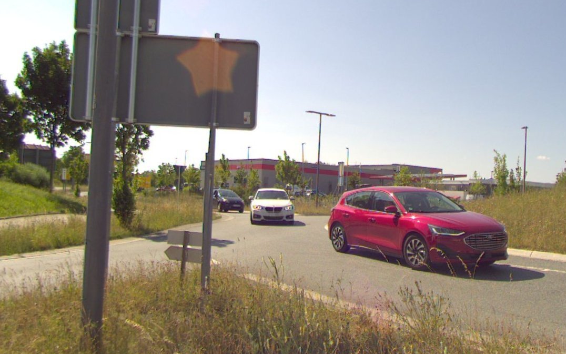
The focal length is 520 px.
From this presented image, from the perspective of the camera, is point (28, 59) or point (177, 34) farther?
point (28, 59)

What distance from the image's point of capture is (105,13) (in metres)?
3.73

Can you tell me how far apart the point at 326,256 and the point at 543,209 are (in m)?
8.71

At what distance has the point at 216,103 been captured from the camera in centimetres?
540

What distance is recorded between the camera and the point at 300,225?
1789 cm

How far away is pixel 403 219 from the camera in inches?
370

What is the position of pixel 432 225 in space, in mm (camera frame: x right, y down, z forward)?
(2665, 832, 9104)

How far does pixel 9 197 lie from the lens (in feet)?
66.4

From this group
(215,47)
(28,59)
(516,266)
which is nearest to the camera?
(215,47)

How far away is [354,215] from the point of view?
10.8 m

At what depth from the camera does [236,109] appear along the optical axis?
548 centimetres

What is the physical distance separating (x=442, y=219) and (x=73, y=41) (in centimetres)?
653

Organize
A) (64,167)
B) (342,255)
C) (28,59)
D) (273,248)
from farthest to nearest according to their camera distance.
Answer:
(64,167) → (28,59) → (273,248) → (342,255)

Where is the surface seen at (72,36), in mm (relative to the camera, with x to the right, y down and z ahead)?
(-2144, -1376, 5385)

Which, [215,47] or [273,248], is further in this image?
[273,248]

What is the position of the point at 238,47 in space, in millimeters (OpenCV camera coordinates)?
(-461, -1290, 5414)

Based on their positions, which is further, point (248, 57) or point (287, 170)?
point (287, 170)

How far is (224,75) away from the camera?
17.7 feet

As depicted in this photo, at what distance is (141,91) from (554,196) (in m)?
15.2

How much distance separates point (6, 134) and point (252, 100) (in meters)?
45.2

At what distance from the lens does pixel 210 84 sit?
209 inches

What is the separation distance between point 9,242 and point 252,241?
5322 mm

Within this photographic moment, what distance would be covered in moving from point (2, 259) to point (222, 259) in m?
3.95
